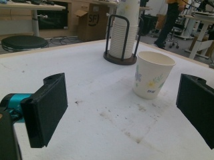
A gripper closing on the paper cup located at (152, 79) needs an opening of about 2 inches.
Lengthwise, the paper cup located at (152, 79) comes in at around 4 inches.
